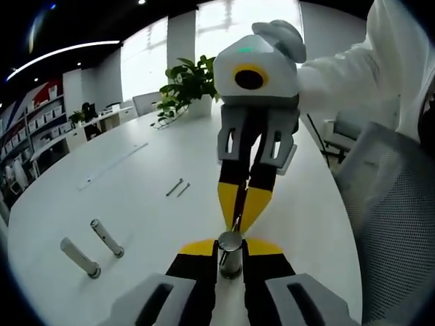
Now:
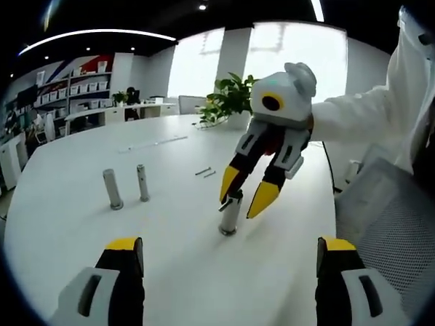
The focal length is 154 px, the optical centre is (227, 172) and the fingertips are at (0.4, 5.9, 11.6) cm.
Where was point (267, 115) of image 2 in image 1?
[245, 96]
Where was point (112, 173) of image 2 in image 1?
[70, 243]
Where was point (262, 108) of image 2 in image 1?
[236, 88]
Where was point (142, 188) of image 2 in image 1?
[110, 245]
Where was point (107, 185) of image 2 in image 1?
[71, 257]
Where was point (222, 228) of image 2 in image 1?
[224, 271]
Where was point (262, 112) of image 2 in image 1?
[237, 94]
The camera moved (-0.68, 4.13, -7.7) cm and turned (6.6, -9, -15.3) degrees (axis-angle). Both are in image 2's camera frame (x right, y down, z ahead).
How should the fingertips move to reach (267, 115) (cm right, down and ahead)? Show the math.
Same point in image 1: (245, 96)
Lens distortion: small
With the camera's turn undone = (245, 96) rotated by (-6.6, 9, 15.3) degrees = (286, 125)
Disparity in x = 286 - 267 = 19 px
Pixels from centre = 286 - 227 = 59 px
Depth = (focal length · move right - pixels from centre · move ahead) / disparity = (154 · (-0.68) - 59 · (-7.7)) / 19 = (-104.72 - (-454.3)) / 19 = 349.58 / 19 = 18.4 cm
Right of the camera ≈ 5.1 cm
Down from the camera ≈ -7.3 cm
From the fingertips = (right, down, depth) - fingertips = (5.1, -7.3, 18.4) - (0.4, 5.9, 11.6) = (4.7, -13.2, 6.8) cm
Would the fingertips close on that exact spot? no
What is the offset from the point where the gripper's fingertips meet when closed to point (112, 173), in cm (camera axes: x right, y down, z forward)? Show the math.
Same point in image 1: (70, 243)
Lens distortion: too large to triangulate
Depth ≈ 18.2 cm
Right of the camera ≈ -17.1 cm
Down from the camera ≈ 0.3 cm
From the fingertips = (right, down, depth) - fingertips = (-17.1, 0.3, 18.2) - (0.4, 5.9, 11.6) = (-17.5, -5.6, 6.6) cm
Would the fingertips close on that exact spot? no
